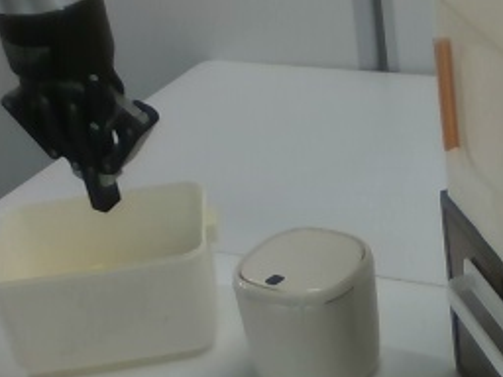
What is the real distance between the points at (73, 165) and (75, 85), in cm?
7.5
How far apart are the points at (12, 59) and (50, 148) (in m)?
0.095
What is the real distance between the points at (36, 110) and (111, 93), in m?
0.085
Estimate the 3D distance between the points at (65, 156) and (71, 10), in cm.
13.4
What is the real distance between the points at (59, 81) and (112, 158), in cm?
7.5
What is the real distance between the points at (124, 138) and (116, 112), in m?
0.019
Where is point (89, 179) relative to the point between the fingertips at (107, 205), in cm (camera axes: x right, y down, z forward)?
-0.8, -1.6, -2.8
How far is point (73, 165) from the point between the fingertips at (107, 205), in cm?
4.6
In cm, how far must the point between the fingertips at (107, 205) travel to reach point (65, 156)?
5.0
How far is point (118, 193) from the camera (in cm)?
91.4
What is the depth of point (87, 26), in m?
0.799
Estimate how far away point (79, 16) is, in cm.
79.0
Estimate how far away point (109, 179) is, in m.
0.898
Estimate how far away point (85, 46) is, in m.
0.803
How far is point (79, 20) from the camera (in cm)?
79.2
